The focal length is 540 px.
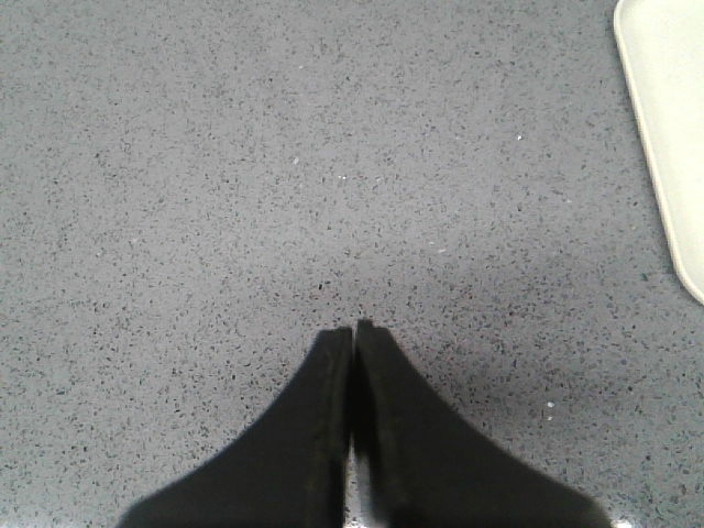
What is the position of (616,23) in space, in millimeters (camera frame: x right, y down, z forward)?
(164, -134, 339)

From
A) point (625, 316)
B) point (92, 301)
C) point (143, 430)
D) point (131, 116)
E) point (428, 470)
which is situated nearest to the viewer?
point (428, 470)

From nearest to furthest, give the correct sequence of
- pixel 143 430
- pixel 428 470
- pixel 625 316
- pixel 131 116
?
1. pixel 428 470
2. pixel 625 316
3. pixel 143 430
4. pixel 131 116

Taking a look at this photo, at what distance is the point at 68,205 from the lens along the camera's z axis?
1.261 ft

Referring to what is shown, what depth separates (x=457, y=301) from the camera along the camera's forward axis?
312 millimetres

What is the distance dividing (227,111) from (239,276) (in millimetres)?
125

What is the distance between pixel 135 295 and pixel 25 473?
12.1 centimetres

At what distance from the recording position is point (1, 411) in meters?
0.342

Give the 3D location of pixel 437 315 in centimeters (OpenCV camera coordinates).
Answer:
(4.9, 4.4, 31.1)

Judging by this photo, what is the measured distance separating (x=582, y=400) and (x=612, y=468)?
0.110 feet

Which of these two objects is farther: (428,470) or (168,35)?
(168,35)

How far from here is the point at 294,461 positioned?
0.069m

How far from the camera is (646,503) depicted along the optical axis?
26.3cm

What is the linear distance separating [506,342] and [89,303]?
26.4cm

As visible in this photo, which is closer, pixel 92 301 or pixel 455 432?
pixel 455 432

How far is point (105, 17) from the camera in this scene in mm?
440

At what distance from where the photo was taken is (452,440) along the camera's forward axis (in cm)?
7.5

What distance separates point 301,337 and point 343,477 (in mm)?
236

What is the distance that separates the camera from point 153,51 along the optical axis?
0.418 m

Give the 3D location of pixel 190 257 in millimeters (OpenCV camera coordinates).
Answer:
(-106, 12, 353)

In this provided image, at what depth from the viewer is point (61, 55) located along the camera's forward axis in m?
0.434

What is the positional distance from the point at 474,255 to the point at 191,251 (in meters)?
0.181

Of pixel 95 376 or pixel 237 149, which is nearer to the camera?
pixel 95 376
